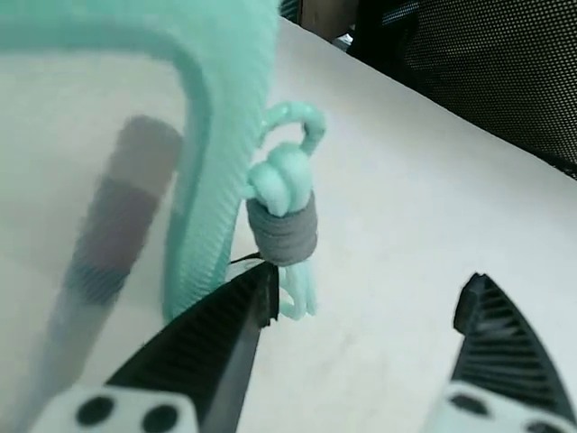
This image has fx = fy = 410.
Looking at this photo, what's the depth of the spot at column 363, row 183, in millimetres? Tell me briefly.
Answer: The depth of the spot at column 363, row 183 is 308 mm.
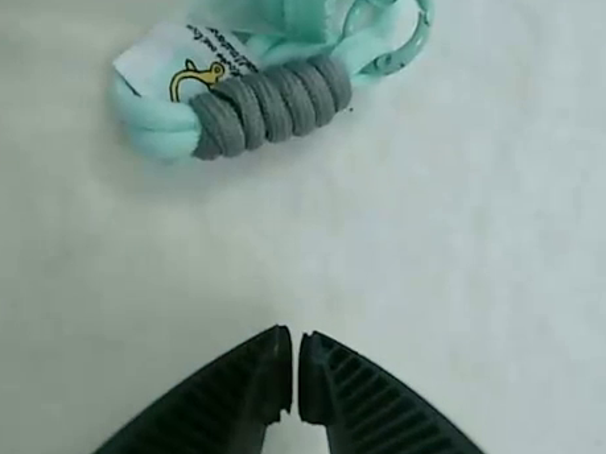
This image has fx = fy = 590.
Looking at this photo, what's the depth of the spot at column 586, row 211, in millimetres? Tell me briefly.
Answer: The depth of the spot at column 586, row 211 is 198 mm.
